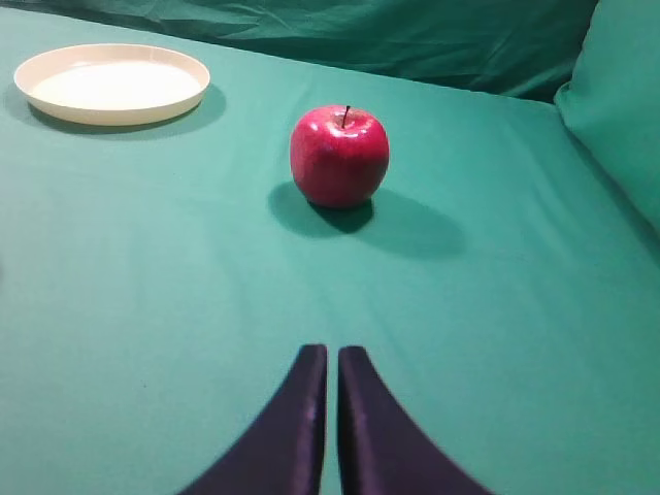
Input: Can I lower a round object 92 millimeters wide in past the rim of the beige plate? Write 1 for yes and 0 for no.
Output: 1
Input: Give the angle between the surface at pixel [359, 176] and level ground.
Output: about 86°
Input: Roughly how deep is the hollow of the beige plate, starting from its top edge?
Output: about 19 millimeters
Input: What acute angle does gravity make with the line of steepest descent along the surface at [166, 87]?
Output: about 87°
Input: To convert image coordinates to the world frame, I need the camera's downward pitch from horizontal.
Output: about 38°
